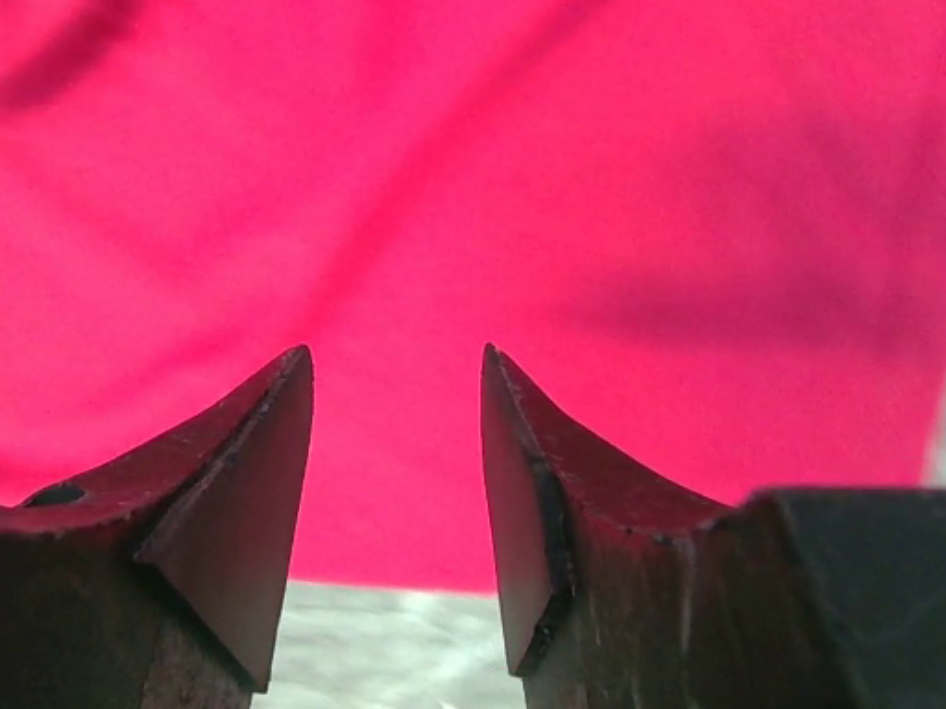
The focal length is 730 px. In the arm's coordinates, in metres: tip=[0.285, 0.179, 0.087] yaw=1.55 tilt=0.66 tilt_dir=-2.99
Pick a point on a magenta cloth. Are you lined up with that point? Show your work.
Magenta cloth: at (629, 111)
Going straight down, the gripper lands at: (439, 282)
Gap right in the picture: about 0.054 m
Gap up in the picture: about 0.051 m
Picture right, in the arm's axes = (cos(yaw), sin(yaw)) = (cos(1.55), sin(1.55)) = (0.021, 1.000)
Picture up, in the arm's axes = (-sin(yaw), cos(yaw)) = (-1.000, 0.021)
Move = gap right * picture right + gap up * picture up = 0.054 * (0.021, 1.000) + 0.051 * (-1.000, 0.021) = (-0.050, 0.055) m
New position = tip + move = (0.285, 0.179) + (-0.050, 0.055) = (0.235, 0.234) m
Length of the move = sqrt((-0.050)^2 + 0.055^2) = 0.074 m
Lined up (within 0.02 m)? 0.074 >= 0.02, so no
